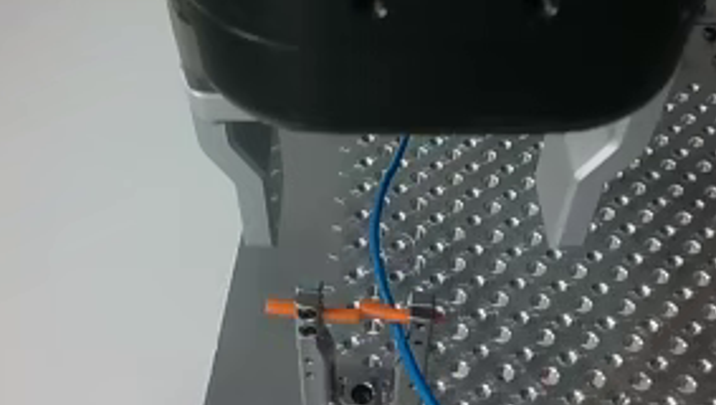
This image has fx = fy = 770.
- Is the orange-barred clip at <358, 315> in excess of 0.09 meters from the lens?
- yep
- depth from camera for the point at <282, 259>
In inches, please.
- It's roughly 15.3 inches from the lens.
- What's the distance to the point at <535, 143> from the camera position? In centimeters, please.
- Close to 44.6 centimeters.
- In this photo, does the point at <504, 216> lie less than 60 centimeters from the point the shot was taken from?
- yep
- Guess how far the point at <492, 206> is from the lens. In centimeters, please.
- Estimated at 41.7 centimeters.
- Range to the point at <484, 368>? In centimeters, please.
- 34.8 centimeters, roughly.
